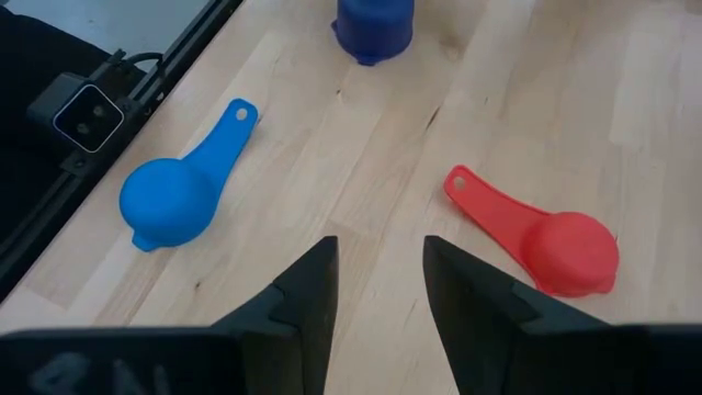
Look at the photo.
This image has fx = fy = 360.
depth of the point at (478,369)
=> 7.5cm.
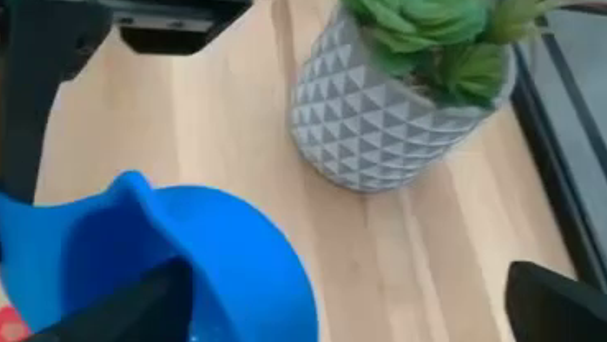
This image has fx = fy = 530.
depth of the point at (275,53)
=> 46.9cm.
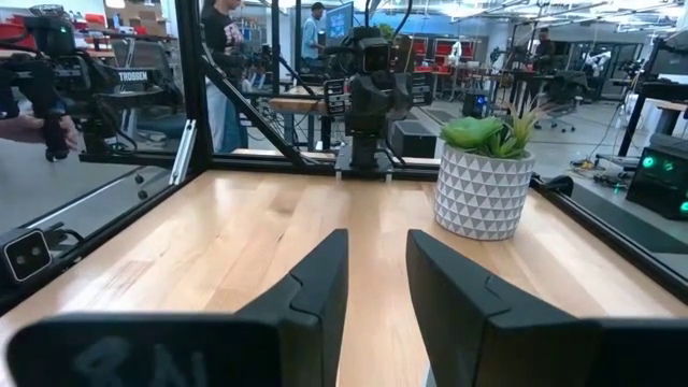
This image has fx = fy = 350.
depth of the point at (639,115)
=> 357.9cm.
